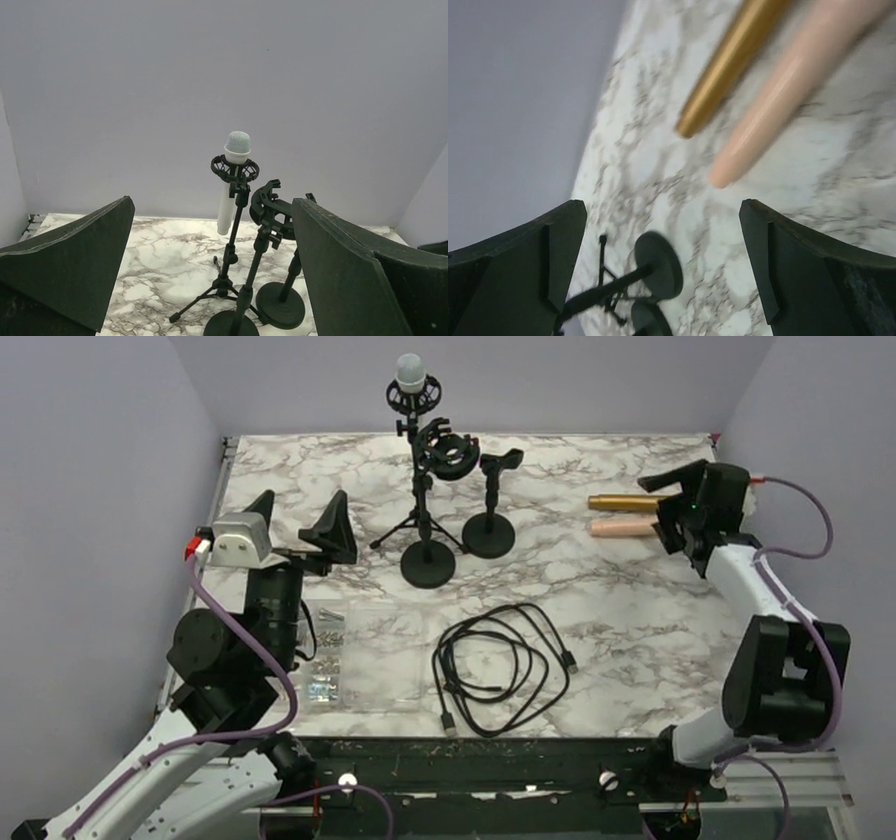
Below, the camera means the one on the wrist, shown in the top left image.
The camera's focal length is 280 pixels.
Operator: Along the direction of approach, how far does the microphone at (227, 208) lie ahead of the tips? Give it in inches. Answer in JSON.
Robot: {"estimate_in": 8.6}
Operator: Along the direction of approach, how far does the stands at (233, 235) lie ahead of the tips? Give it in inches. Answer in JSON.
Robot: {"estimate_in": 6.0}
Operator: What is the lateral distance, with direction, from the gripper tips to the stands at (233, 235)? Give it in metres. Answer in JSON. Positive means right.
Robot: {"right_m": 0.020}
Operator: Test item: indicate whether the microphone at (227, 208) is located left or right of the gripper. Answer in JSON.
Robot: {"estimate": "right"}
